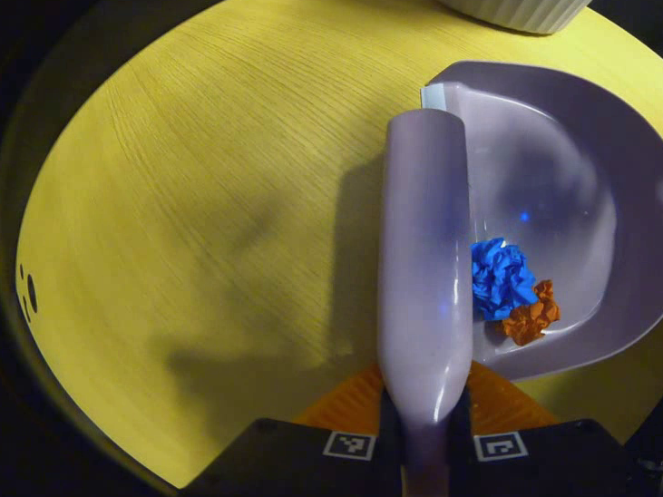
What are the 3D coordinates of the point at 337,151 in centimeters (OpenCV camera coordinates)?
(0.1, -7.1, 17.9)

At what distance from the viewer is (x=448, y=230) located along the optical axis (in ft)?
0.346

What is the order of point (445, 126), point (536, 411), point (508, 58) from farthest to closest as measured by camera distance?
1. point (508, 58)
2. point (445, 126)
3. point (536, 411)

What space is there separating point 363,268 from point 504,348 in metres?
0.100

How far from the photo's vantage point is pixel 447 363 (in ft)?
0.312

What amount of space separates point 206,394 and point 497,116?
30.3 centimetres

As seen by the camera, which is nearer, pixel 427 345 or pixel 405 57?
pixel 427 345

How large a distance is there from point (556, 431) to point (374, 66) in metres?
0.264

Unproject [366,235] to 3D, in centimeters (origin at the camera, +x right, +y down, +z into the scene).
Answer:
(2.1, -0.9, 17.1)

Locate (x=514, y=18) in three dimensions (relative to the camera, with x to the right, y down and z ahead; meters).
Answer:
(0.146, -0.250, 0.147)

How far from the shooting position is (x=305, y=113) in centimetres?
18.5

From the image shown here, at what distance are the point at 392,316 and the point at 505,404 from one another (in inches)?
2.41

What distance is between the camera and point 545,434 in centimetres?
5.3

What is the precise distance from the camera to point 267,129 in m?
0.188

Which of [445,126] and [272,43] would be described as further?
[272,43]

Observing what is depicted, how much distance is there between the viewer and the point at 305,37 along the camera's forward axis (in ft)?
0.644

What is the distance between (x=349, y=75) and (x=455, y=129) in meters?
0.121

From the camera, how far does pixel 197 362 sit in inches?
7.20

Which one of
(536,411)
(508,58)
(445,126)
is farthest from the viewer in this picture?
(508,58)

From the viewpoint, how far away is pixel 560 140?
138 millimetres

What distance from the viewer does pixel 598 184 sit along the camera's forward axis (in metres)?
0.134

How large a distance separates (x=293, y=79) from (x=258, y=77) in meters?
0.033
